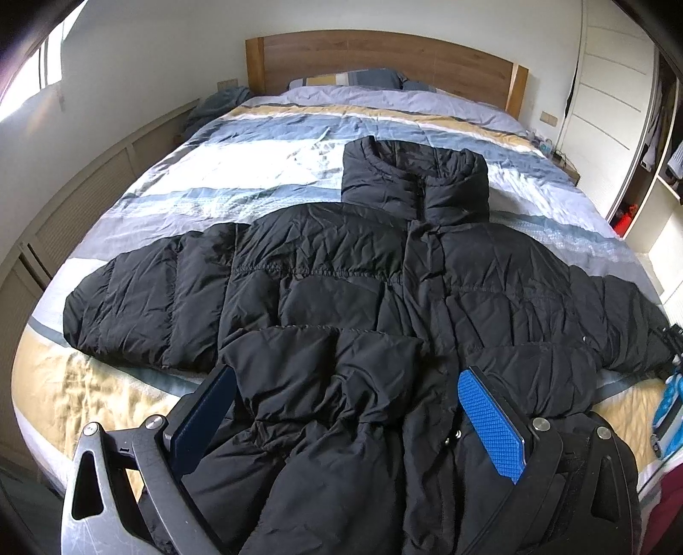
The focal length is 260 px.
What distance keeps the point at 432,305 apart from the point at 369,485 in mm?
207

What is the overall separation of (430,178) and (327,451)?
0.430 meters

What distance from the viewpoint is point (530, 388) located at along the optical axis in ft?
0.658

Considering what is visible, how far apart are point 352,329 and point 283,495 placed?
168 mm

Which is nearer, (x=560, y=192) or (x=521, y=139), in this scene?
(x=560, y=192)

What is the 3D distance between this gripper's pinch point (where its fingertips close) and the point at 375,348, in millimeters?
107

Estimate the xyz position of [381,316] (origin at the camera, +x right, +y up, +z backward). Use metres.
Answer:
(0.039, -0.028, -0.281)

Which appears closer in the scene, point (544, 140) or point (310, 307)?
point (310, 307)

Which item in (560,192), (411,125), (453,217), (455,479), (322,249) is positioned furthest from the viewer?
(411,125)

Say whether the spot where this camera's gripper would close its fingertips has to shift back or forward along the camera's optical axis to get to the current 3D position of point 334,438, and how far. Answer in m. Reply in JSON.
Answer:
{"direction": "forward", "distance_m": 0.054}

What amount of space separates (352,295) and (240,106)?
1413mm

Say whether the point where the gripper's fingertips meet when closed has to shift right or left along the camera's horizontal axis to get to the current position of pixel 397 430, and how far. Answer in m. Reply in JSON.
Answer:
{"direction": "right", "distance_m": 0.045}

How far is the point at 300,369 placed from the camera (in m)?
0.218

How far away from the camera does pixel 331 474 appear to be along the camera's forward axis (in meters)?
0.158

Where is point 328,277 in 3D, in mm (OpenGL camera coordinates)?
(-20, 16, -309)

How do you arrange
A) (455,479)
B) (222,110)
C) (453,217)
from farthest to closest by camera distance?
(222,110)
(453,217)
(455,479)

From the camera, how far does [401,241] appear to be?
342mm

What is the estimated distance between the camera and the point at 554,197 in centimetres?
61.6

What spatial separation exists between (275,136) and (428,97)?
909 millimetres

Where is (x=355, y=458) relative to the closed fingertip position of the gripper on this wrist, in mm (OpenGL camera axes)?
(8, -91, -38)

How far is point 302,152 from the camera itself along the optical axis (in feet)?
2.113

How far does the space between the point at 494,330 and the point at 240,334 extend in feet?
0.882

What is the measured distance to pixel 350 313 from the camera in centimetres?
27.8

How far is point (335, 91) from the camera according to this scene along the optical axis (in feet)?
3.613

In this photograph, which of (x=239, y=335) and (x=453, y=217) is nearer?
(x=239, y=335)

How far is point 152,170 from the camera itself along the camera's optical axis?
24.07 inches

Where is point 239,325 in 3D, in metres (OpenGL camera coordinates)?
(-0.109, -0.035, -0.253)
